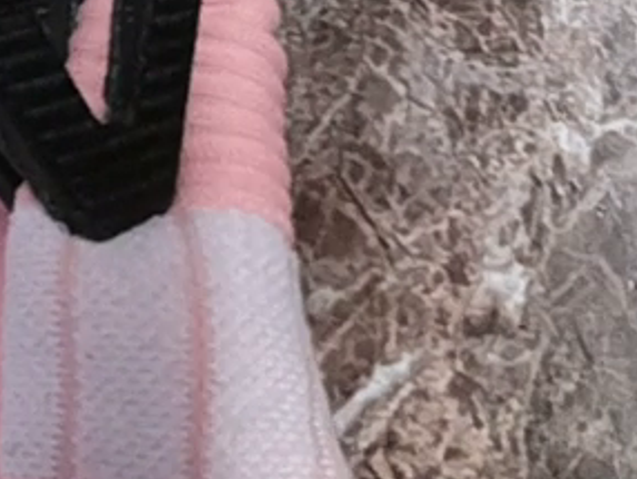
What's the depth of the short roll near <150, 353> in this frame? -> 3.6 inches.
Would the point at <368, 315> be farther from the viewpoint than the point at <181, 70>? Return a boolean. -> True
Determine whether the point at <241, 346> or the point at <542, 119> is closer to the camera. -> The point at <241, 346>.
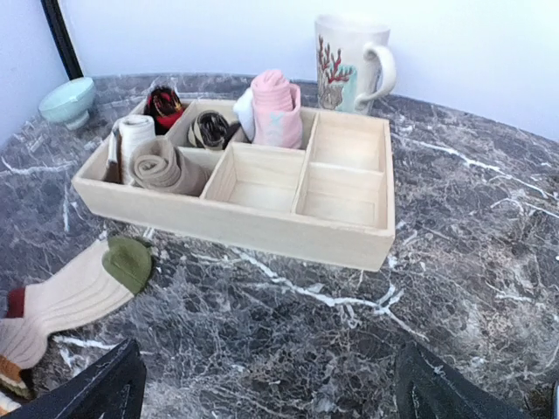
What's the depth of the tray near <261, 228> in this frame? -> 9.4 inches.
Would the point at <311, 261> be farther from the viewpoint than the point at <382, 120>? Return a boolean. -> False
Determine whether the point at <476, 23> or the point at <106, 404> is closer to the camera. -> The point at <106, 404>.
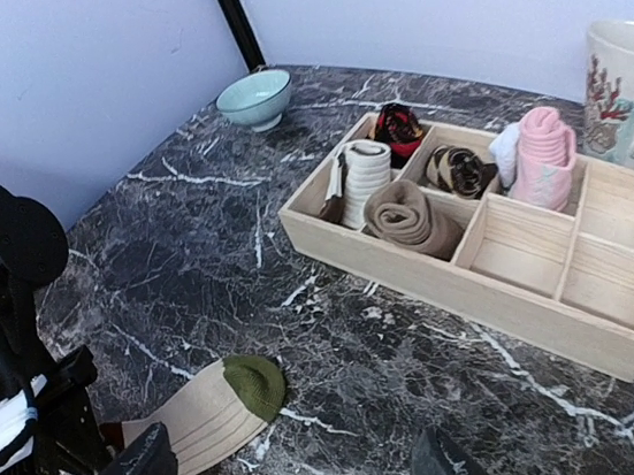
What's the depth of the pink sock near <543, 154> in this frame? -> 9.4 inches.
Would the point at <529, 52> be farther from the viewpoint than the point at <615, 130>? Return a boolean. -> True
Determine whether the point at <32, 368> or the point at <365, 313> is closer to the camera. -> The point at <32, 368>.
